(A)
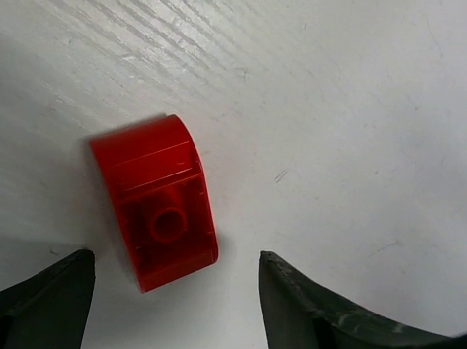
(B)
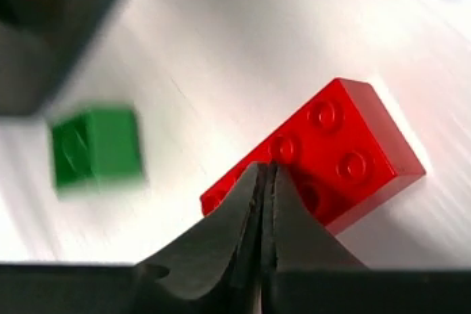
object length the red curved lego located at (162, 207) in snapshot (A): 6.0 cm
